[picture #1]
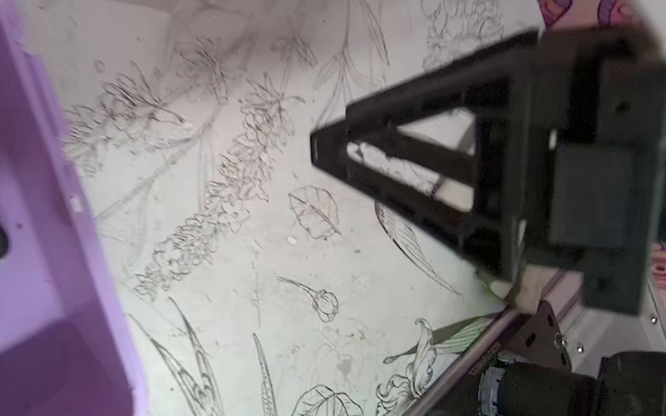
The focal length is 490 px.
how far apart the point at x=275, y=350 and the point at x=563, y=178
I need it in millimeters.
211 mm

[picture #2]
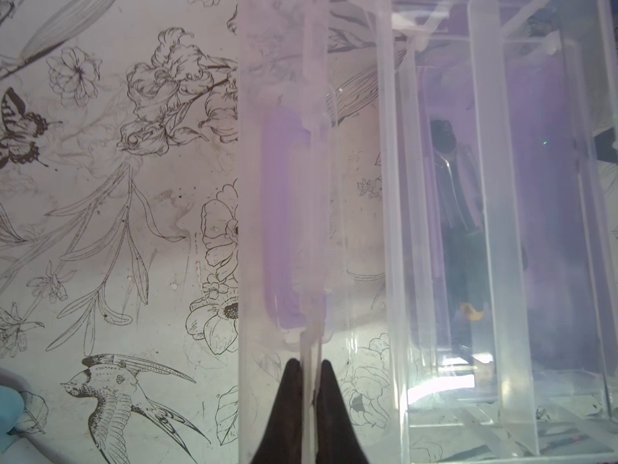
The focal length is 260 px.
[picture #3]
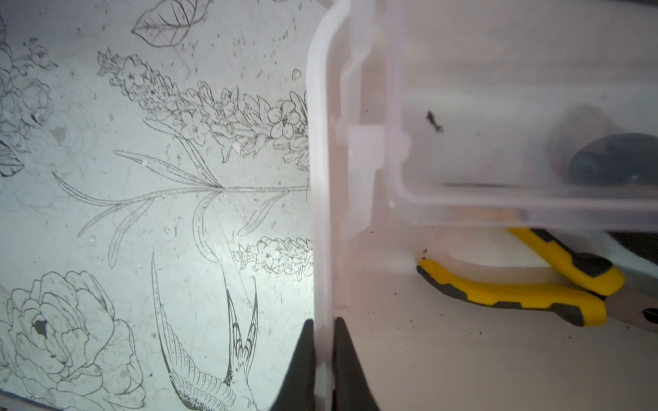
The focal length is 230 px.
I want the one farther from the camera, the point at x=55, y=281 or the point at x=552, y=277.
The point at x=55, y=281

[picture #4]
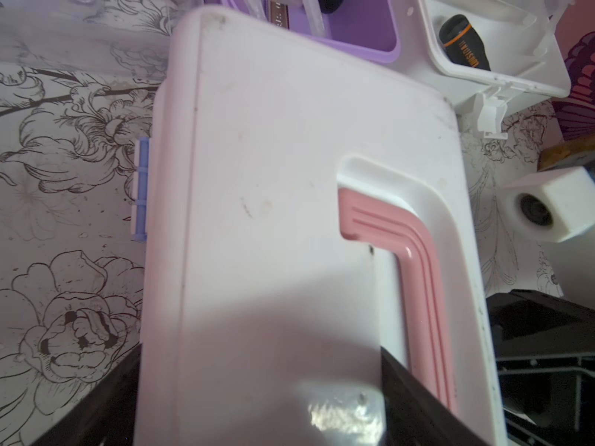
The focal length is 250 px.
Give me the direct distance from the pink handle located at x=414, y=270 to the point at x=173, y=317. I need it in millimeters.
87 mm

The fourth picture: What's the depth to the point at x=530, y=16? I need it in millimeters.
422 mm

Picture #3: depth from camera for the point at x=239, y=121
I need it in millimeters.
152 mm

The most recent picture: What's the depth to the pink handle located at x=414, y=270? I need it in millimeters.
103 mm

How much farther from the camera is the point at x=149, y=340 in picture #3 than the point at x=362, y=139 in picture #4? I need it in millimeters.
84 mm

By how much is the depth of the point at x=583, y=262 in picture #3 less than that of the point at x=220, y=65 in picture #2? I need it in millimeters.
169 mm

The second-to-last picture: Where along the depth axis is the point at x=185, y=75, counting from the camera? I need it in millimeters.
152 mm

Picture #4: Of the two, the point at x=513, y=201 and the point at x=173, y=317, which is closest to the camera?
The point at x=173, y=317

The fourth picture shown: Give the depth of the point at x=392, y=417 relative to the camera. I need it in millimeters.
87 mm

